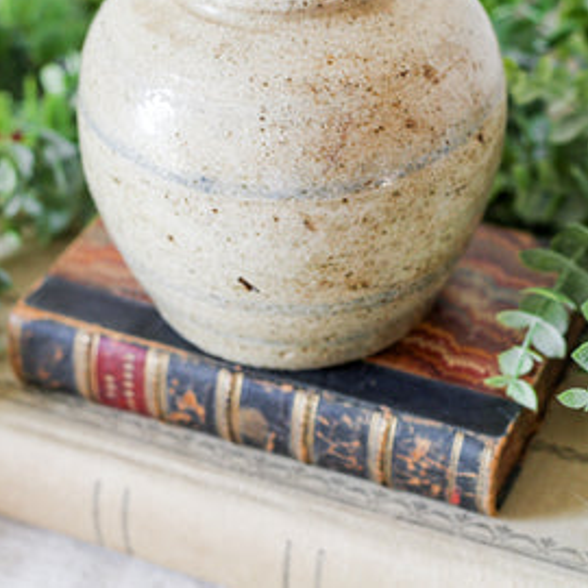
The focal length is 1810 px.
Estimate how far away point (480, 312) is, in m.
0.632
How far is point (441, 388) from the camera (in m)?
0.599
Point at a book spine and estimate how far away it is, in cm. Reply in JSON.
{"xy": [266, 412], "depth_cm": 60.6}
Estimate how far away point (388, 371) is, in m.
0.608
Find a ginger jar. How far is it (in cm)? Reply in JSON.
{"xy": [292, 133], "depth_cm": 53.9}
